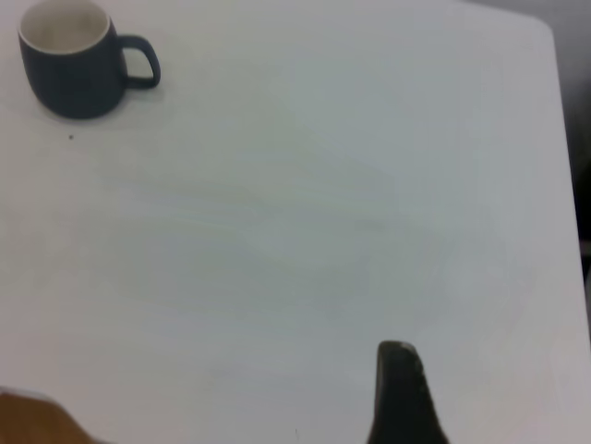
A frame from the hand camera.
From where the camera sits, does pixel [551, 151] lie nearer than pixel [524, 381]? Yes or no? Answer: no
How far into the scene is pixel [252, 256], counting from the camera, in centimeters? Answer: roughly 52.0 centimeters
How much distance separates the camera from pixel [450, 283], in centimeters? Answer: roughly 52.8 centimeters
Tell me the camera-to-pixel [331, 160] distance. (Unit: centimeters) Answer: roughly 58.3 centimeters
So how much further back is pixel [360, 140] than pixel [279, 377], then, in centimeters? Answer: roughly 13.1 centimeters
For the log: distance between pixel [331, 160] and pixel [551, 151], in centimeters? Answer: roughly 24.5 centimeters
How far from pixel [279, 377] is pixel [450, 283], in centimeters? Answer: roughly 18.5 centimeters
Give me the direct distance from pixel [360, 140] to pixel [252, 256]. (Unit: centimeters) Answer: roughly 18.1 centimeters
